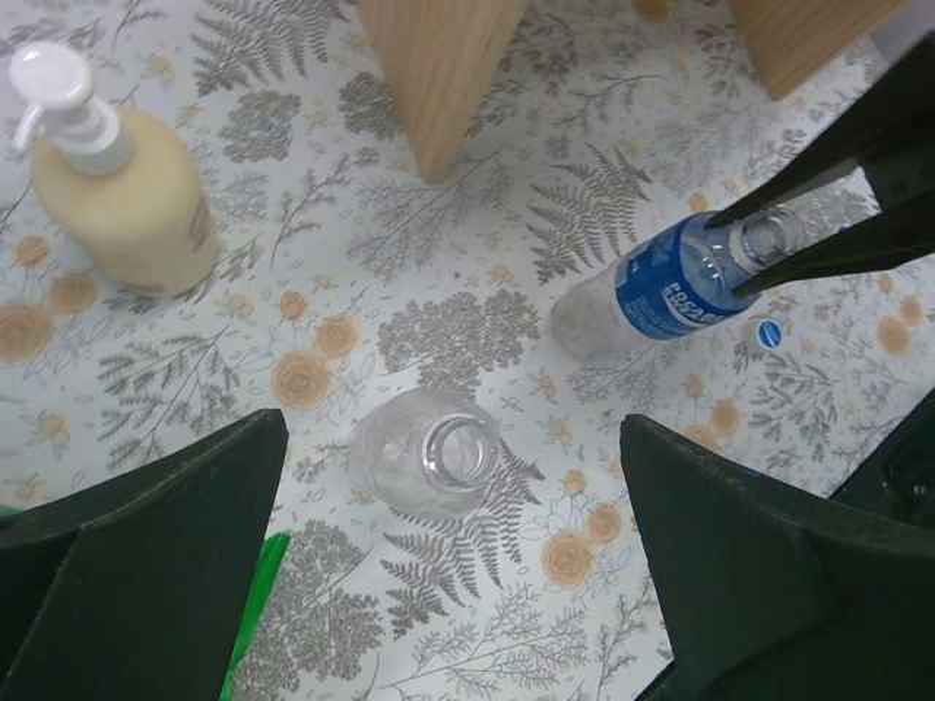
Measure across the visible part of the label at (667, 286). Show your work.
Physical span ≈ 5.9 cm
Endpoints: (644, 243), (692, 331)
Span in the image = √((692 - 644)² + (331 - 243)²) = 100 px
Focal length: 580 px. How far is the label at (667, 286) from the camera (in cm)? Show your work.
Depth = focal length × physical span / span in the image = 580 × 5.9 / 100 = 34.2 cm
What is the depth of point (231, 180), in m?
0.424
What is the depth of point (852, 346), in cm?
54.2
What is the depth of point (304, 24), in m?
0.464
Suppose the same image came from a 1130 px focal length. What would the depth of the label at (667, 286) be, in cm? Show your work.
Depth = focal length × physical span / span in the image = 1130 × 5.9 / 100 = 66.7 cm
